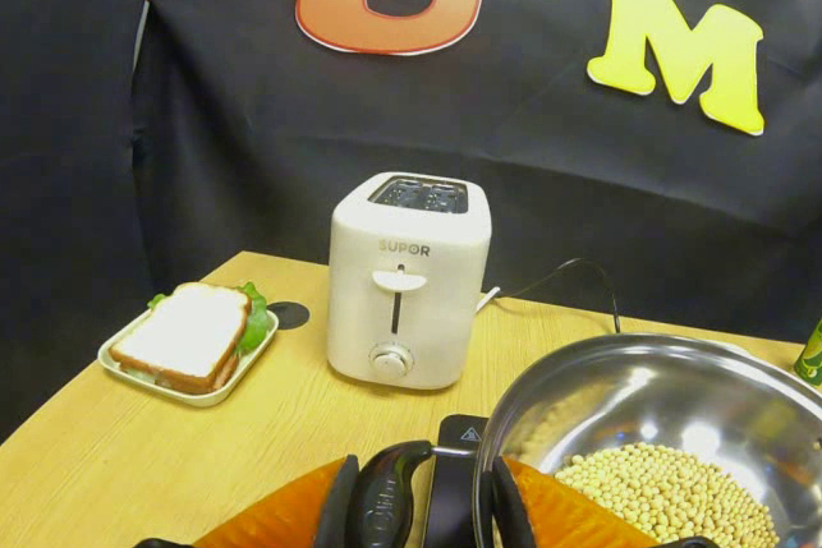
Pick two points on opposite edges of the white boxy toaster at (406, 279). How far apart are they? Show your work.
Actual size ~ 11.1 cm
Edges: (328, 268), (481, 291)
Size in pixels = sqrt((481 - 328)**2 + (291 - 268)**2) = 155 px
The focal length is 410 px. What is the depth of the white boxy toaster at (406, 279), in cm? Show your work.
Distance = focal length * actual size / size in pixels = 410 * 11.1 / 155 = 29.4 cm
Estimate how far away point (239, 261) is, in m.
0.528
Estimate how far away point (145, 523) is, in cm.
15.5
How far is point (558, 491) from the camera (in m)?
0.115
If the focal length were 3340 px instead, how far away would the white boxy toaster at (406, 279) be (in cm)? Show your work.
Distance = focal length * actual size / size in pixels = 3340 * 11.1 / 155 = 239.2 cm
